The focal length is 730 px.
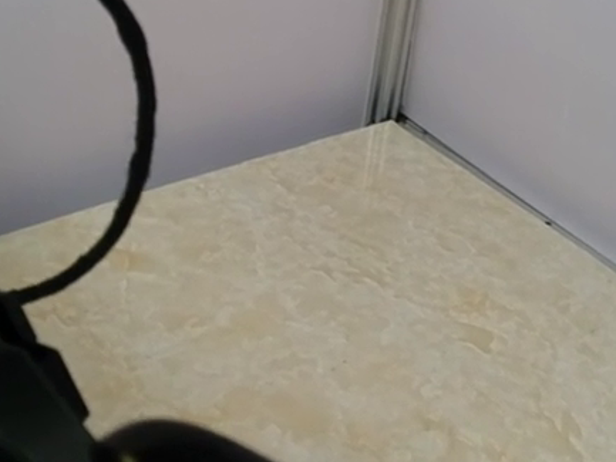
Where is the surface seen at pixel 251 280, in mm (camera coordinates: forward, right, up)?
(642, -50, -44)

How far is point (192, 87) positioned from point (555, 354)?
18.00 inches

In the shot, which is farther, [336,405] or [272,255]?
[272,255]

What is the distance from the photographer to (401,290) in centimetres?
65.0

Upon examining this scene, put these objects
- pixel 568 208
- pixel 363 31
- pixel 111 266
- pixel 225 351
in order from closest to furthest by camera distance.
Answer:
1. pixel 225 351
2. pixel 111 266
3. pixel 568 208
4. pixel 363 31

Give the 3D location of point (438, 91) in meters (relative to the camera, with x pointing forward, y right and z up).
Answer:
(0.887, 0.163, 0.174)

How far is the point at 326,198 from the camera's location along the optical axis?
0.758m

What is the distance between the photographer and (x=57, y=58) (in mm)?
651

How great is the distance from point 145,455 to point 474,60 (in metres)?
0.779

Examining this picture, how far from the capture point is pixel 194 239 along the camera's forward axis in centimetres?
68.2

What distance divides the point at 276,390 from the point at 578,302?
0.997 feet

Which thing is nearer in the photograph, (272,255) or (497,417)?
(497,417)

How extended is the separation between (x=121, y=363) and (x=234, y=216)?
0.216m

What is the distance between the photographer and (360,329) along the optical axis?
0.606 metres

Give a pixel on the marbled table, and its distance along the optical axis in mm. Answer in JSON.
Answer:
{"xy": [372, 300], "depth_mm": 636}

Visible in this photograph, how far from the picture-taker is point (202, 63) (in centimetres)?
75.8

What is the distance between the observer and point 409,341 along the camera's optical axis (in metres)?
0.597

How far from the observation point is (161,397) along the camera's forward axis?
1.732 feet
